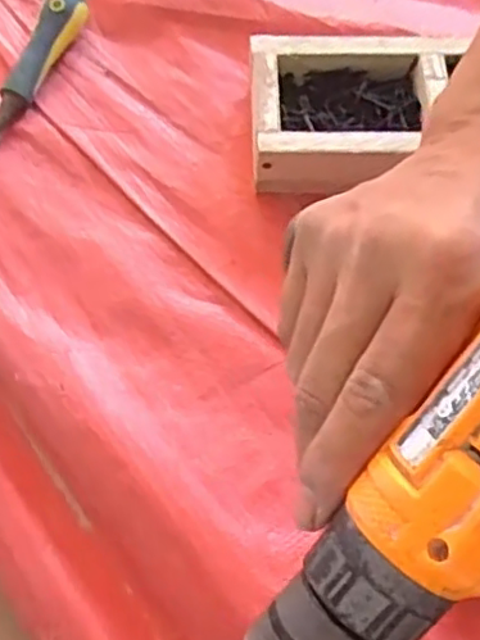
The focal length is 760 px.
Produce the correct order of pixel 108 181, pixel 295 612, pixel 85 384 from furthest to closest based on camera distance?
pixel 108 181, pixel 85 384, pixel 295 612

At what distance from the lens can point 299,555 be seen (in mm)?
476

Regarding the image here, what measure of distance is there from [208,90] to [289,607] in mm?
491

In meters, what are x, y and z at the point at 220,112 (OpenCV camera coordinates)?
(-0.016, -0.168, 0.635)

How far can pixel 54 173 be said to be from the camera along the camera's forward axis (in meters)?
0.602

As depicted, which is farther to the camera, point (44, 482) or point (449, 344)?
point (44, 482)

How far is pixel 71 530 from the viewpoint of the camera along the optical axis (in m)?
0.517

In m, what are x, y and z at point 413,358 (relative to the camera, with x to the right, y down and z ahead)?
(0.055, 0.013, 0.239)

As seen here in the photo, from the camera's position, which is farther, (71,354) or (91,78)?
(91,78)

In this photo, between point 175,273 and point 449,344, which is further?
point 175,273

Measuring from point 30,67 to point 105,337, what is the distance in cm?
24.1

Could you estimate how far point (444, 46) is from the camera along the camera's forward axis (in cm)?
60.4

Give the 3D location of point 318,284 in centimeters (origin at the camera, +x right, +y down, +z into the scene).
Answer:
(2.9, -1.3, 27.9)

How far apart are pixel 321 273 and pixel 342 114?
35.0 centimetres

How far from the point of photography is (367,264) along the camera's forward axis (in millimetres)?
255

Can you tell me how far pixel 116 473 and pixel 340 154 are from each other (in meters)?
0.281

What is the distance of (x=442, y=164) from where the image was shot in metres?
0.283

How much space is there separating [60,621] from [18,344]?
0.631ft

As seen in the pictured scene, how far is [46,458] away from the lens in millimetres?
549

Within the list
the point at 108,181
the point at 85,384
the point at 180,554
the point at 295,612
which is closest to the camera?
the point at 295,612

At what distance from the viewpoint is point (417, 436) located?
228 millimetres

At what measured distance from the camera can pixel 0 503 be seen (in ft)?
1.675
